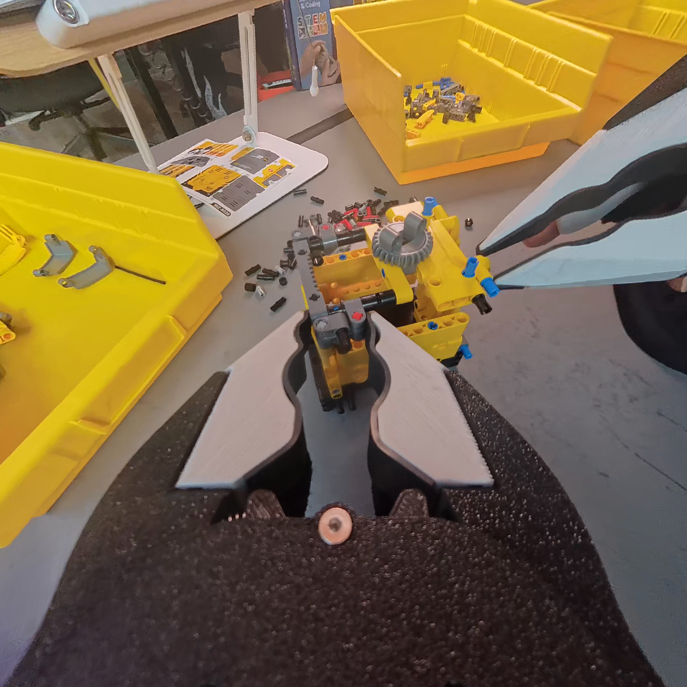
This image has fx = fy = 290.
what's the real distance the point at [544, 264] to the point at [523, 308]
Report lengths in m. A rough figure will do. 0.13 m
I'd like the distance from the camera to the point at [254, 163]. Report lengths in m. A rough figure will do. 0.37 m
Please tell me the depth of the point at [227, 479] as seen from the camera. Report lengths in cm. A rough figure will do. 6 cm
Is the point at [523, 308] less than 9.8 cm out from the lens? no
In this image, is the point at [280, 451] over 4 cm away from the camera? yes
